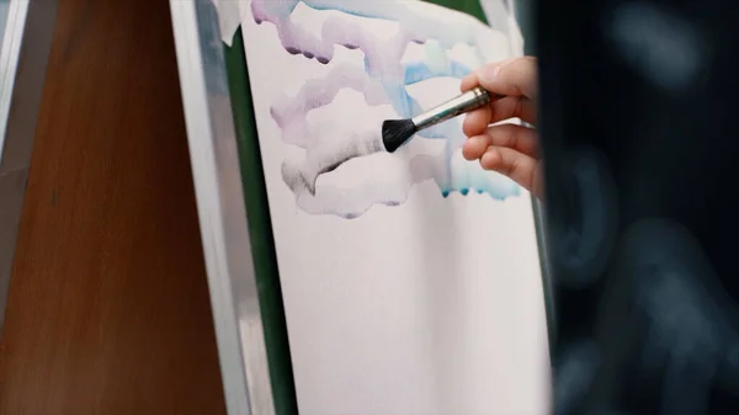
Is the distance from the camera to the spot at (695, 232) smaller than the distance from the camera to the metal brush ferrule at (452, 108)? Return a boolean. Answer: true
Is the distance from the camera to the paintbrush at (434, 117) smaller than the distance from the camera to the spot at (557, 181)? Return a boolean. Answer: false
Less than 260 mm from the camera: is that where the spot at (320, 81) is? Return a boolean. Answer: false
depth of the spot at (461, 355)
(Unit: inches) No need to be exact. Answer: 26 in
